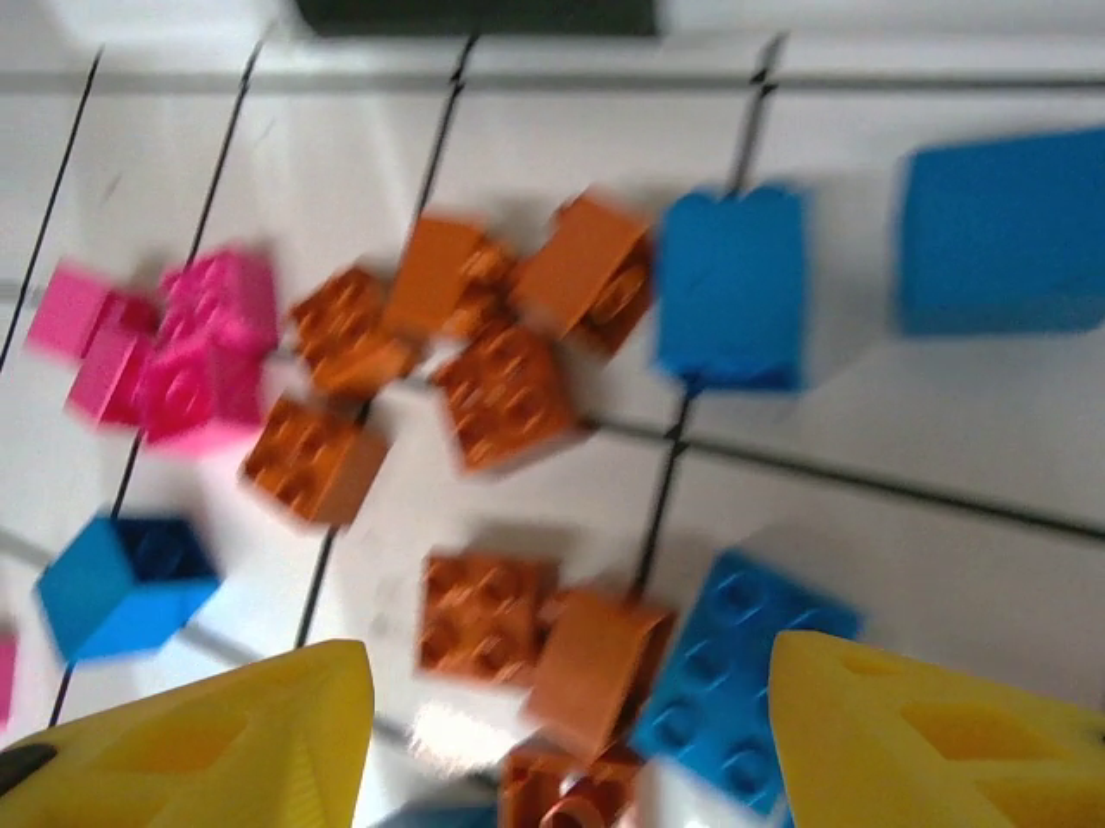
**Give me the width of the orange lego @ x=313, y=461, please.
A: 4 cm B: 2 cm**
A

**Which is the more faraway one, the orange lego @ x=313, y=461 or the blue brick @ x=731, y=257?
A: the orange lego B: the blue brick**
A

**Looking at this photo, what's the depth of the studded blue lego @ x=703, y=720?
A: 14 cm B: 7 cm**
A

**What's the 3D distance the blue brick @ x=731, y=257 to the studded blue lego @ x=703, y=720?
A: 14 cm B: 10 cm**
B

